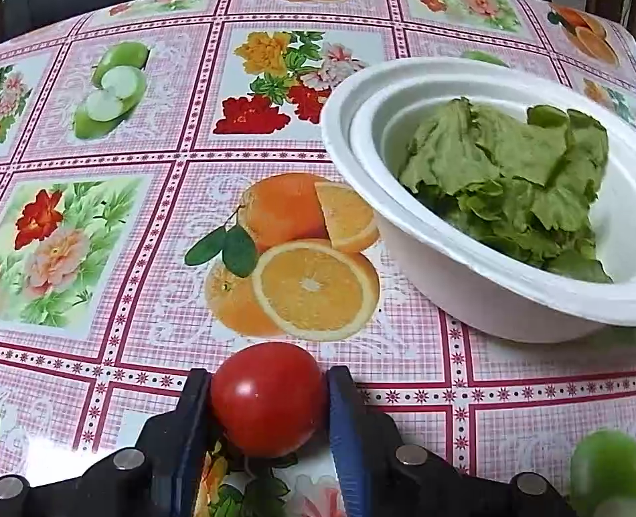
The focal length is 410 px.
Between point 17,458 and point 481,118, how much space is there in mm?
216

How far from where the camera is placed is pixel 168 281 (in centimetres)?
15.5

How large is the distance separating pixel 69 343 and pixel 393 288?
0.13 m

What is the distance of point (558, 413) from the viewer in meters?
0.12

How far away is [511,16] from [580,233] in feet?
0.77

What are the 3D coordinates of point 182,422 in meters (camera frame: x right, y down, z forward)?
(-0.031, 0.038, 0.087)

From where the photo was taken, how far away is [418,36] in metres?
0.24

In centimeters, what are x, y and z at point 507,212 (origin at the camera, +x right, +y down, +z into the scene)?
(6.6, -1.6, 13.1)

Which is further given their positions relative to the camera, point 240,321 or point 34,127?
point 34,127

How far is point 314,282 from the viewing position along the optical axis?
0.507 ft

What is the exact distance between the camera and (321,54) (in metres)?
0.23

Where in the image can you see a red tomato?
(267, 396)

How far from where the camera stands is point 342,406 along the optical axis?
99 mm

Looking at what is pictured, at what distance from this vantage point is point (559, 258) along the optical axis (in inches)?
5.28

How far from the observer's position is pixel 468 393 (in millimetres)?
124

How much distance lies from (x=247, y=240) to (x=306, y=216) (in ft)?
0.09

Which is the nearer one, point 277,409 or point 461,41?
point 277,409

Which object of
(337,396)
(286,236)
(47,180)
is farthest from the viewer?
(47,180)
